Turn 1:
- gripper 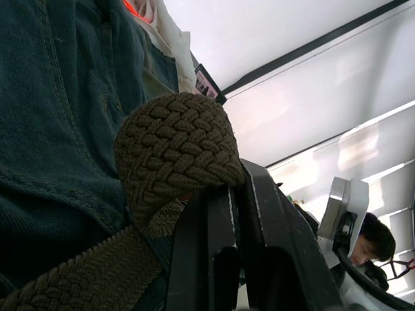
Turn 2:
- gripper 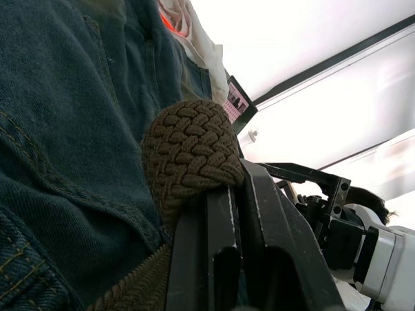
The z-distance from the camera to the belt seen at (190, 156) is 7.6 centimeters.
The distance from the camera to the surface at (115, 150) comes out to 17.5 centimeters.
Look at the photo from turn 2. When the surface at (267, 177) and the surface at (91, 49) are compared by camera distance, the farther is the surface at (91, 49).
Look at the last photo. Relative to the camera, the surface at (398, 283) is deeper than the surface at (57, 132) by 5.4 centimeters.
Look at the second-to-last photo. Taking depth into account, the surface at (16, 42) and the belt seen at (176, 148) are 14.9 centimeters apart.
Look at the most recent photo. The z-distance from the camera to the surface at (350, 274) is 21.0 centimeters.
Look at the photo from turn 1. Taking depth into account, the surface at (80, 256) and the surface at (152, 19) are 56.3 centimeters apart.
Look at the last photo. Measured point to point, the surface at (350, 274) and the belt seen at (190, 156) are 20.1 centimeters apart.
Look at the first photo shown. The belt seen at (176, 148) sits 7.3 centimeters from the camera.
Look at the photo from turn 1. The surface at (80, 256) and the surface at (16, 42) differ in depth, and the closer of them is the surface at (80, 256).
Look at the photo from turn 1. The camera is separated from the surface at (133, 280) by 10.2 centimeters.
